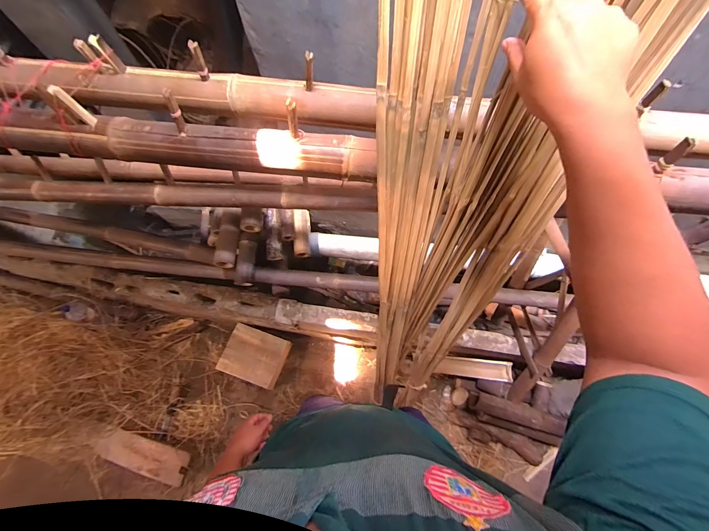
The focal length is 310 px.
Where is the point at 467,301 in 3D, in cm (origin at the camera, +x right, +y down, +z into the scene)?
(24.9, 7.8, 69.2)

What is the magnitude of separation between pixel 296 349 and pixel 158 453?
0.71 meters

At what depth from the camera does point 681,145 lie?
0.43 meters

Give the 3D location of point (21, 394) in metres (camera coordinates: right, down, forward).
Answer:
(-1.346, 0.523, 1.271)

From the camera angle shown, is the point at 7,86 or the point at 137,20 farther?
the point at 137,20

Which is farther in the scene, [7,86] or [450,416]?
[450,416]

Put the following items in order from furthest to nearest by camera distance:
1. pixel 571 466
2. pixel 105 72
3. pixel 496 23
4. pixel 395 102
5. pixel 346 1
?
1. pixel 346 1
2. pixel 105 72
3. pixel 395 102
4. pixel 496 23
5. pixel 571 466

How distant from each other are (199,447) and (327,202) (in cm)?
128.7

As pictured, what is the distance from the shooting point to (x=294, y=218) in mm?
1335

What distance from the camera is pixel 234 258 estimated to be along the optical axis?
126.5cm

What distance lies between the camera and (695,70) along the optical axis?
2.124 feet

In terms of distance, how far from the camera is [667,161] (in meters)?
0.45

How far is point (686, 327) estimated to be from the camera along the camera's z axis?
26.1 centimetres

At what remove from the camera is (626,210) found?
266 millimetres

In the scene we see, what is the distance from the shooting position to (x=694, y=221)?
97.4 centimetres

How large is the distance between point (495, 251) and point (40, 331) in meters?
1.79

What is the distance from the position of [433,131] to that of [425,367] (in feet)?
2.46

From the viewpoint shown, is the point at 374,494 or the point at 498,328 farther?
the point at 498,328

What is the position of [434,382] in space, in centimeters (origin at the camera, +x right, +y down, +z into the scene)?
(38.1, 56.3, 150.6)

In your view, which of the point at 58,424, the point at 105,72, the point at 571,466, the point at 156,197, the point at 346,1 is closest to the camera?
the point at 571,466

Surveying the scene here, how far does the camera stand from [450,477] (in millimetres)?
272

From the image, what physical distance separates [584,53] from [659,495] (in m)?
0.33

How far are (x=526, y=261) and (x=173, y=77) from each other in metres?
1.24
